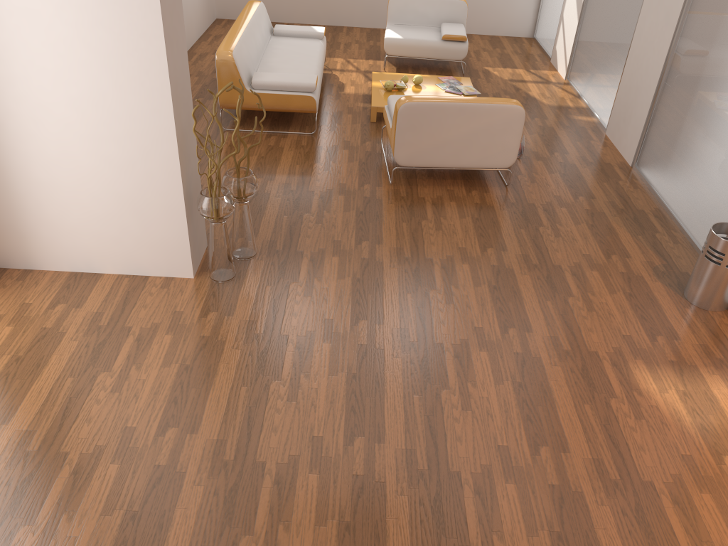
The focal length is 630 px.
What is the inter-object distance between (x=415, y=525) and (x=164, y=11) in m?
2.43

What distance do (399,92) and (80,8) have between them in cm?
360

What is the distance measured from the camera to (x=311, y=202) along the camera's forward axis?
441 cm

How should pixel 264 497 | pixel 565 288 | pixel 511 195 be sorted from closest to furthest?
1. pixel 264 497
2. pixel 565 288
3. pixel 511 195

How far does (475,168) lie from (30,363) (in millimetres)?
3154

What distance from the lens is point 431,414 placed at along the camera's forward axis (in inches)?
112

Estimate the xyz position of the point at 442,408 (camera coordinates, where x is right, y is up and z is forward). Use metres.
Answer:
(0.36, -0.62, 2.88)

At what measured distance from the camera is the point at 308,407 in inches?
112

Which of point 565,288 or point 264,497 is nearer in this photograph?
point 264,497

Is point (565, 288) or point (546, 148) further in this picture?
point (546, 148)

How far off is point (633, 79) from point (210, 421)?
445 centimetres

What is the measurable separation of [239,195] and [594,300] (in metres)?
2.11

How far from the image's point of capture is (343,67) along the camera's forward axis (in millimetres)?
7011

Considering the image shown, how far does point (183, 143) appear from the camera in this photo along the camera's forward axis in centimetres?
324

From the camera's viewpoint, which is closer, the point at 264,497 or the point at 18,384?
the point at 264,497

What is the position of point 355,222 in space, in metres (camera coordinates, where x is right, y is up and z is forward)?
(-0.06, 0.34, 4.22)

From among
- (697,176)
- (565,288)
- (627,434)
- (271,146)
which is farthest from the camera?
(271,146)

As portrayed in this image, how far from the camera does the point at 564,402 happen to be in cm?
296

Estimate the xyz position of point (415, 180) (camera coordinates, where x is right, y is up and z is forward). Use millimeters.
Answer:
(391, 698, 4782)

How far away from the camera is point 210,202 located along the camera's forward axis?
10.7 ft

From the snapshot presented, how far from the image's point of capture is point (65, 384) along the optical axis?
2.88m

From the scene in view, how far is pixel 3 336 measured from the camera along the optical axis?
10.2 feet

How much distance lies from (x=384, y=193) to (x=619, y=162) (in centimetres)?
214
